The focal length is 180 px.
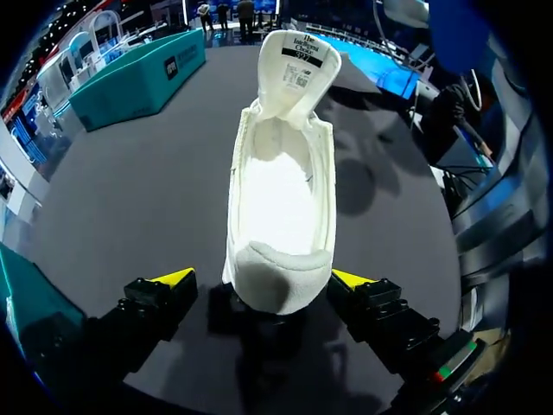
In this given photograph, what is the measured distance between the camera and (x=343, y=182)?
0.243 metres

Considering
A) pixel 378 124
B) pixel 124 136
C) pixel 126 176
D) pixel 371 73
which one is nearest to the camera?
pixel 126 176

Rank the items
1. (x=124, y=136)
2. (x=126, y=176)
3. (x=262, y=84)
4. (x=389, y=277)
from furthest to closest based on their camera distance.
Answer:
(x=124, y=136)
(x=126, y=176)
(x=389, y=277)
(x=262, y=84)

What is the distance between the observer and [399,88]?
1593mm

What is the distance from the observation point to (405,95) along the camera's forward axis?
1618mm

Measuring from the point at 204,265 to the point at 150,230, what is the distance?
0.285 ft

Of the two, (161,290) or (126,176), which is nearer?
(161,290)

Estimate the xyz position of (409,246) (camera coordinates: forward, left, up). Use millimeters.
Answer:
(202, -197, -57)

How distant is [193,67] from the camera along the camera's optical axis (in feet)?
1.292

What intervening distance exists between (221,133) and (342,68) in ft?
1.902

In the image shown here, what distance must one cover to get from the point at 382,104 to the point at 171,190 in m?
0.553

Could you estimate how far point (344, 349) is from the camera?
0.143 m

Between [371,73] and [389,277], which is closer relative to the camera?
[389,277]

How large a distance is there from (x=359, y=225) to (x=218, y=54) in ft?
2.482

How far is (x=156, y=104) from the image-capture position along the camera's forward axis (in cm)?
29.0

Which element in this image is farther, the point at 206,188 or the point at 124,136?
the point at 124,136

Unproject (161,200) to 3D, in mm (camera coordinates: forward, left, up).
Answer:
(213, 146, 9)

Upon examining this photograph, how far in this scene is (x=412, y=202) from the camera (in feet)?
0.778

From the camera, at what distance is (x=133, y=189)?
0.713ft

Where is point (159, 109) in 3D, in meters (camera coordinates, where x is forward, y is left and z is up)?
(0.304, 0.244, 0.214)

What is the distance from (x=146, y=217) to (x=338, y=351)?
283mm

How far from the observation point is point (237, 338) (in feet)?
0.487

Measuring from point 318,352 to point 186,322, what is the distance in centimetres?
14.4
